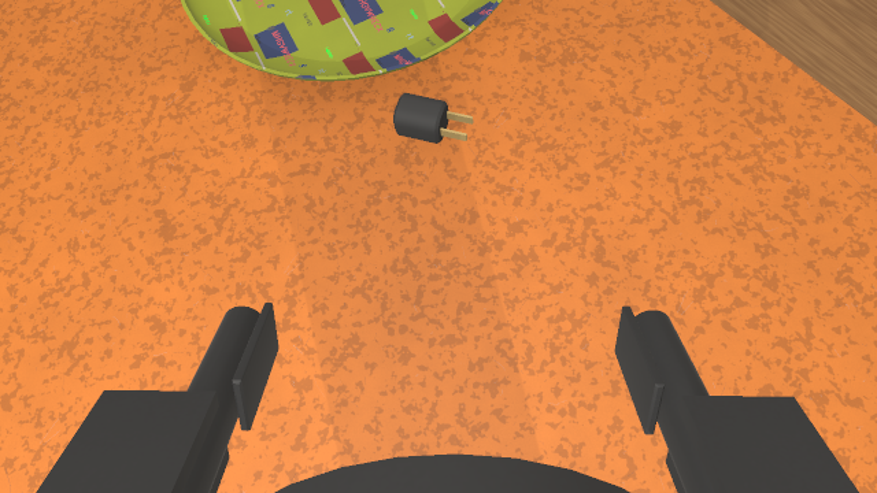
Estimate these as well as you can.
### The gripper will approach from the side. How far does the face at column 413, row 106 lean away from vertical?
89°

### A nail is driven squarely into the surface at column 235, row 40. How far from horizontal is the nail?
65°

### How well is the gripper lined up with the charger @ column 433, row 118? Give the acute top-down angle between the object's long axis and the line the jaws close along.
17°

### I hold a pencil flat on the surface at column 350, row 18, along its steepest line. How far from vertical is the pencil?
90°

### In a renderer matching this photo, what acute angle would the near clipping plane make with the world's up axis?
65°

